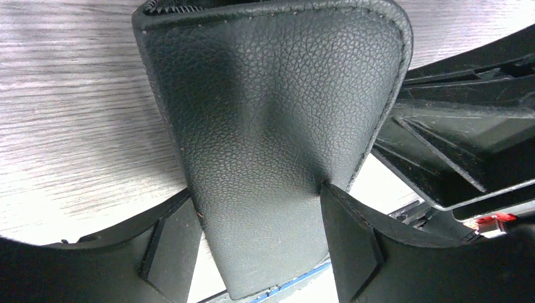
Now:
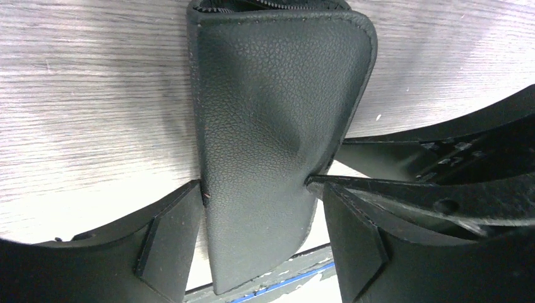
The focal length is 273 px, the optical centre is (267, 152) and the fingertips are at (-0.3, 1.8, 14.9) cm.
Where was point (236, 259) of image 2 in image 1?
[249, 270]
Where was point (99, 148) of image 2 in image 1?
[81, 171]
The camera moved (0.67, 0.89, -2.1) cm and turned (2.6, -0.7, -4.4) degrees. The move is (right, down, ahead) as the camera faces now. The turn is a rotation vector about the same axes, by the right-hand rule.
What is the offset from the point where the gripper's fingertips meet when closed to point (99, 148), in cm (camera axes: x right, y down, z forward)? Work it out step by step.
In image 1: (81, 171)
Lens distortion: small
Corrected for the turn = (81, 171) rotated by (-2.6, 0.7, 4.4) degrees = (84, 169)
Parallax in y = 169 − 148 = 21 px
Pixels from centre = 169 − 152 = 17 px
Depth = (focal length × move down − pixels from centre × move ahead) / parallax = (273 × 0.89 − 17 × (-2.1)) / 21 = (242.97 − (-35.7)) / 21 = 278.67 / 21 = 13.3 cm
Right of the camera = (x − centre x) × depth / focal length = (99 − 267) × 13.3 / 273 = -8.2 cm
Down from the camera = (y − centre y) × depth / focal length = (148 − 152) × 13.3 / 273 = -0.2 cm
Offset = (right, down, depth) − fingertips = (-8.2, -0.2, 13.3) − (-0.3, 1.8, 14.9) = (-7.9, -2.0, -1.6) cm
Between the fingers? no
